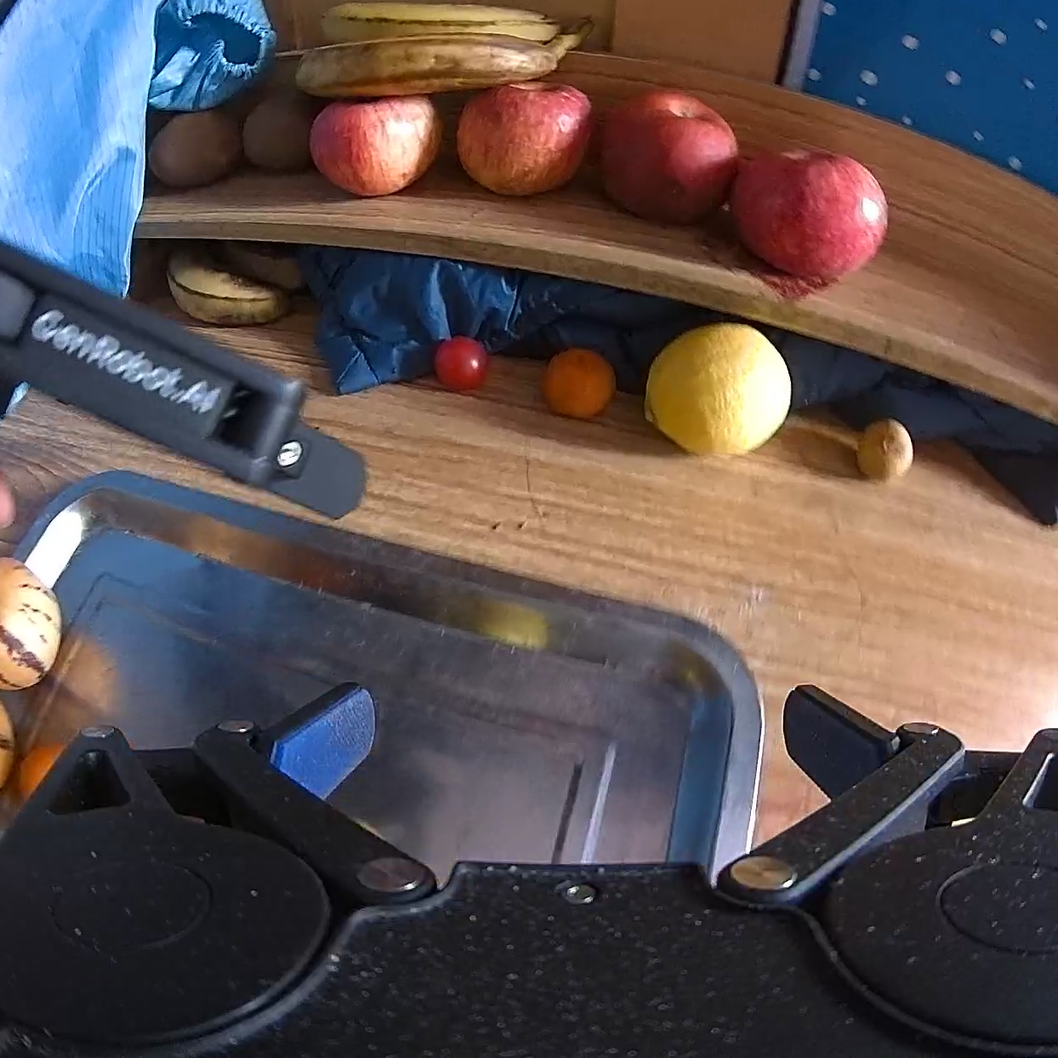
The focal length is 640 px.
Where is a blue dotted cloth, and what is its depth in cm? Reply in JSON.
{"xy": [998, 84], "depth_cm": 20.4}
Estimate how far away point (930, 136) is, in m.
0.242
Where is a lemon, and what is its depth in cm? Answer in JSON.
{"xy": [719, 388], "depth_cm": 23.4}
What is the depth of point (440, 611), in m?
0.210
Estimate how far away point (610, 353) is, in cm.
28.4
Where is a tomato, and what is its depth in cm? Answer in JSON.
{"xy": [459, 361], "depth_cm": 27.3}
